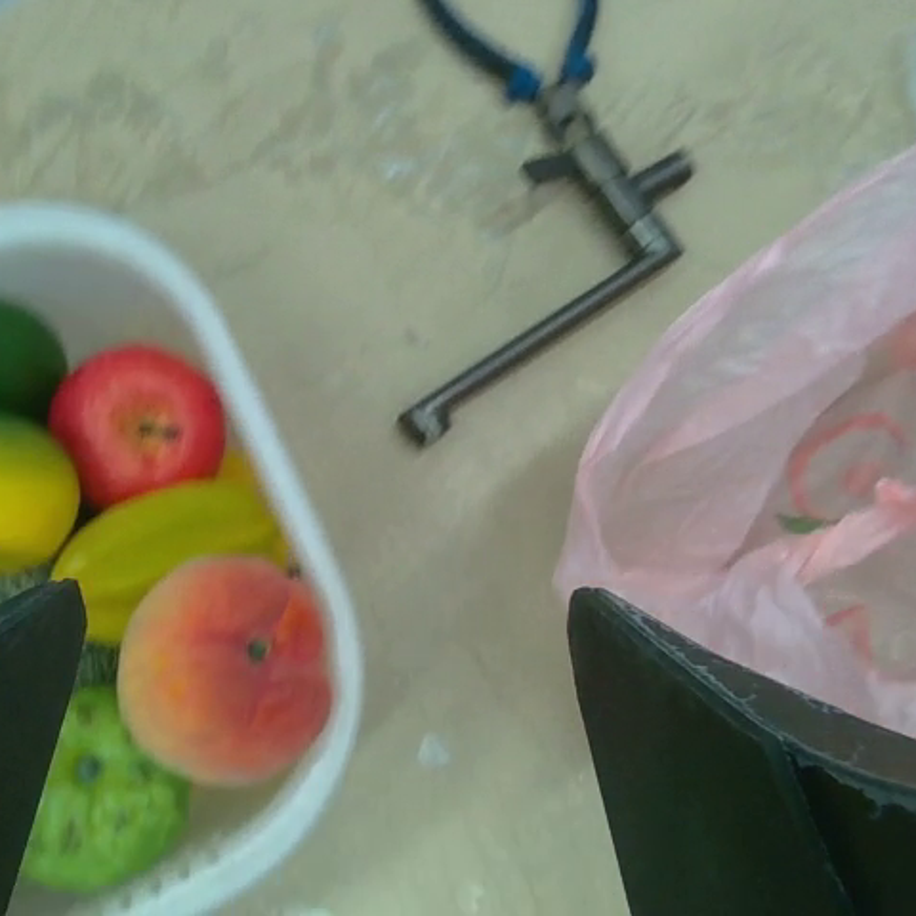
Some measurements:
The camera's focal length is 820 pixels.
(1) With y measured upward from the image's bottom edge, is the y of the red fruit located at (136, 409) greater than the y of the smooth peach? Answer in JSON.
Solution: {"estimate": "yes"}
(2) Which half of the photo should I crop off to remove the smooth peach, right or left? Answer in JSON.
Solution: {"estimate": "left"}
(3) Which side edge of the image, left or right, would the red fruit located at (136, 409) reach first if pushed sideways along the shortest route out? Answer in JSON.
Solution: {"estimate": "left"}
